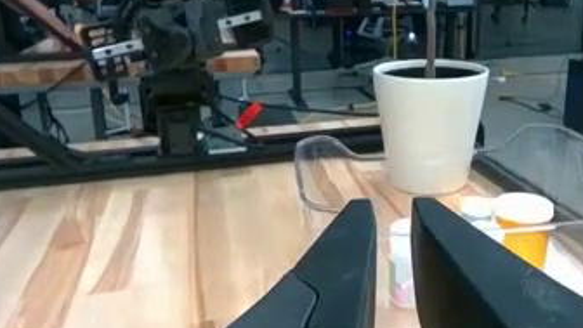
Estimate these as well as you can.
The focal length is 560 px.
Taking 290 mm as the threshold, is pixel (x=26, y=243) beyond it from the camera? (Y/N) Y
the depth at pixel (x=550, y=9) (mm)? 4887 mm
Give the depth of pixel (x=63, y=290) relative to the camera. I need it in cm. 50.0 cm
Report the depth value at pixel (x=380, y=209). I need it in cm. 61.4 cm
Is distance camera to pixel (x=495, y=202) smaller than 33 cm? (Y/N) N
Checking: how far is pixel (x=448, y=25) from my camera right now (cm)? 473.8 cm
